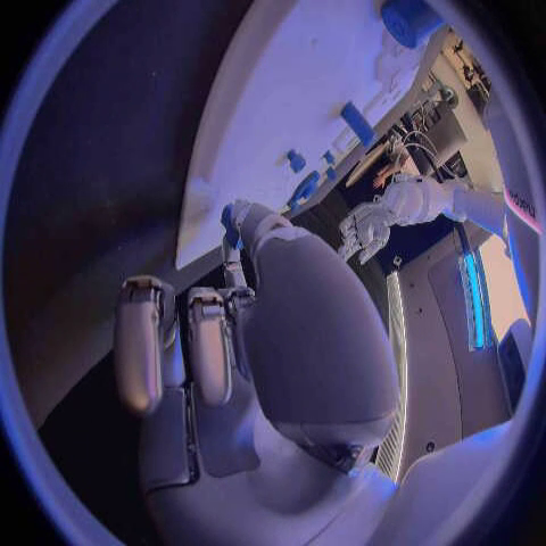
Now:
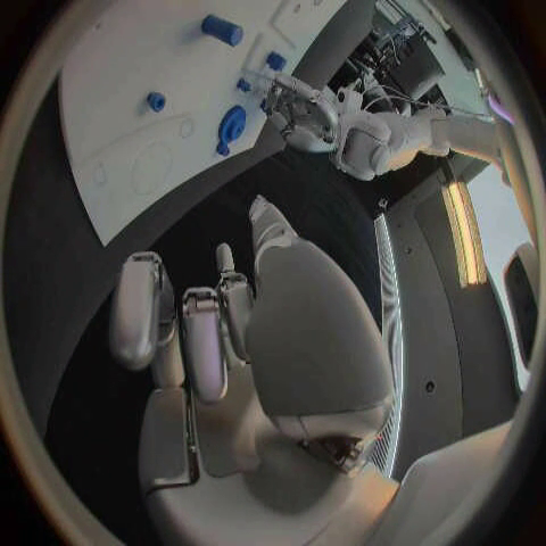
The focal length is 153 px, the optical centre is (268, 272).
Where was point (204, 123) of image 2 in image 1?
[292, 181]
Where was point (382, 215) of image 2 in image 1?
[395, 273]
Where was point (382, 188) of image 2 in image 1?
[399, 245]
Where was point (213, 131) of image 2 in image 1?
[293, 188]
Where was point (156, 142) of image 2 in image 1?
[261, 189]
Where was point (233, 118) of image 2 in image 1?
[312, 182]
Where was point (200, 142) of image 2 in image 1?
[282, 195]
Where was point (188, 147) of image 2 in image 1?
[274, 198]
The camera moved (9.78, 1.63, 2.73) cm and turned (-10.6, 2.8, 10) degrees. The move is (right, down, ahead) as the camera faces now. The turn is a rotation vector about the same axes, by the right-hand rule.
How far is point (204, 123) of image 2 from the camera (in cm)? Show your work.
Match in image 1: (292, 181)
Lens distortion: too large to triangulate
Estimated depth: about 17.1 cm
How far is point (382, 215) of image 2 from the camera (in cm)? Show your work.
Match in image 1: (395, 273)
Lens distortion: too large to triangulate
Estimated depth: about 208.6 cm
